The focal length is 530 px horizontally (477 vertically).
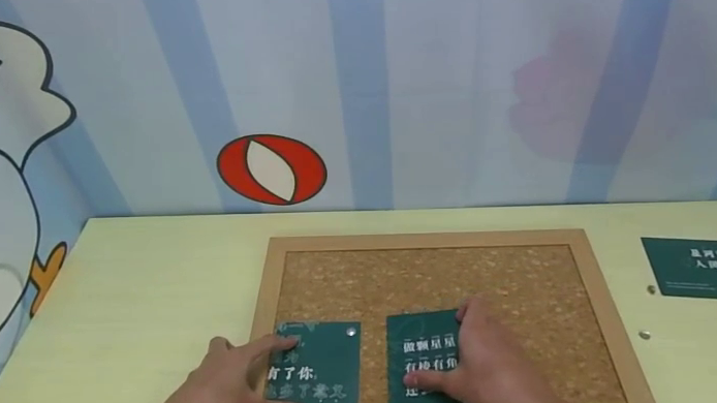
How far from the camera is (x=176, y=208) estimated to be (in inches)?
30.09

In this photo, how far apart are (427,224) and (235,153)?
268 mm

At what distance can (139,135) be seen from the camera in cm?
65.2

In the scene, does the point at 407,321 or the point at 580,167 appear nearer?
the point at 407,321

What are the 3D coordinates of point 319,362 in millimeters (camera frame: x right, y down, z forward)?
(-40, 182, 579)

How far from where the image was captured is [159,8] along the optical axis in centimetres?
51.6

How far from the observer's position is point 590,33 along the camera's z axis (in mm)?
526

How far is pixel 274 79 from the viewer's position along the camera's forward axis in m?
0.583

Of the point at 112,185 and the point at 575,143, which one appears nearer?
the point at 575,143

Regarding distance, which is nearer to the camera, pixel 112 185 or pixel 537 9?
pixel 537 9

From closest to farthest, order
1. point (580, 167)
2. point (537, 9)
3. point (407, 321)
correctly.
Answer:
1. point (537, 9)
2. point (407, 321)
3. point (580, 167)

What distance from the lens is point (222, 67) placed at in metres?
0.571

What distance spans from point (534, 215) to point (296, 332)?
34.7 centimetres

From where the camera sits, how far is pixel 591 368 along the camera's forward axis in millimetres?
555

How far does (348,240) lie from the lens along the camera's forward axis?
0.693 meters

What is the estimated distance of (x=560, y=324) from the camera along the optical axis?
591 millimetres

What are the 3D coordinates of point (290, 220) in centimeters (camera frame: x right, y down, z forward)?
(-9.4, 2.8, 74.9)

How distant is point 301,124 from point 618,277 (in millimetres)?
423

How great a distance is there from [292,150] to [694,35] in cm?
46.7

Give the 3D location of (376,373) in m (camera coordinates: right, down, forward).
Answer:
(0.018, 0.191, 0.567)

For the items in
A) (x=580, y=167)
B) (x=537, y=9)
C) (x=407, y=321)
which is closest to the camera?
(x=537, y=9)

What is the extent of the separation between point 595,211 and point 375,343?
1.177ft

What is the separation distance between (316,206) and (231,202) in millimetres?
120
